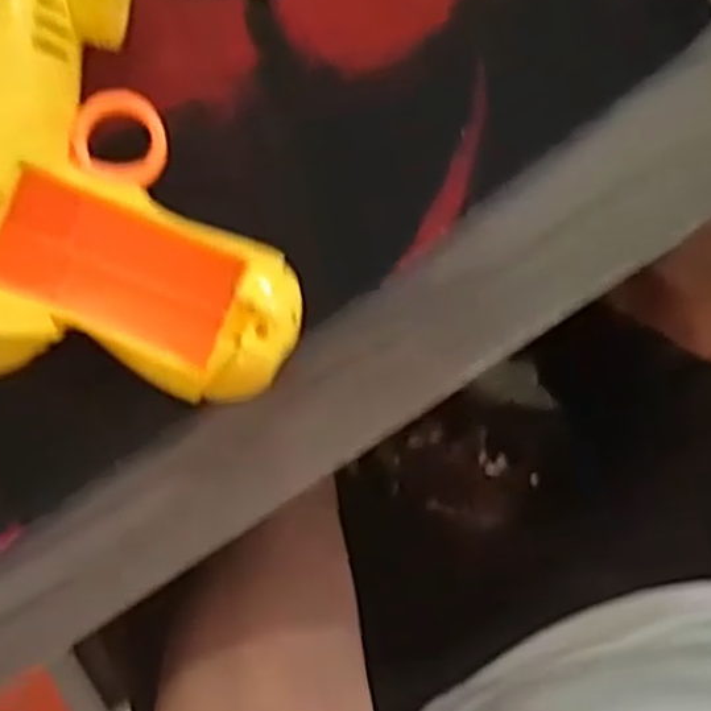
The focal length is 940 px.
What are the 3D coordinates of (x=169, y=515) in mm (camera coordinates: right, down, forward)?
(-55, 47, 274)

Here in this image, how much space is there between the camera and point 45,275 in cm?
24.1

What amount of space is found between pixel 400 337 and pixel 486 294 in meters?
0.03

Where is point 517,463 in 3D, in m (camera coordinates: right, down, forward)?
(0.082, 0.055, 0.488)

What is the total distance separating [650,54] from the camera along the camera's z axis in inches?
10.15

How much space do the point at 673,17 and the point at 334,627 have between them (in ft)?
0.74

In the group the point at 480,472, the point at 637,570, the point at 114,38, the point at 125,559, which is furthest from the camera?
the point at 480,472

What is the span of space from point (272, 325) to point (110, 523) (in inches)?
3.27

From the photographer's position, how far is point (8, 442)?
268 millimetres

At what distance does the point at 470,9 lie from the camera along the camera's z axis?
26.3 centimetres

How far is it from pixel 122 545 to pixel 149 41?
146mm

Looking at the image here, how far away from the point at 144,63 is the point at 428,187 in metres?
0.09

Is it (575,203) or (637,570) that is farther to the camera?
(637,570)

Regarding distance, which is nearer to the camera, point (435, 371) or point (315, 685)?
point (435, 371)

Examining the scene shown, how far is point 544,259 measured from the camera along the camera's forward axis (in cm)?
26.7

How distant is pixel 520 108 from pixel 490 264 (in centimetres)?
4.3

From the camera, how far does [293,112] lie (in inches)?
10.28

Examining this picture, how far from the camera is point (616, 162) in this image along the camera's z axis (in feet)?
0.86

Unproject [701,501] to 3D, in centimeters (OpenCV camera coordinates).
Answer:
(15.4, 6.5, 43.4)

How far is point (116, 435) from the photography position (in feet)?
0.88

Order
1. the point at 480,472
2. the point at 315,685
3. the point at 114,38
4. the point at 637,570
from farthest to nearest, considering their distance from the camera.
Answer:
the point at 480,472
the point at 637,570
the point at 315,685
the point at 114,38

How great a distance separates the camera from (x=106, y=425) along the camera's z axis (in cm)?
26.8

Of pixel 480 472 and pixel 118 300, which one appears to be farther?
pixel 480 472
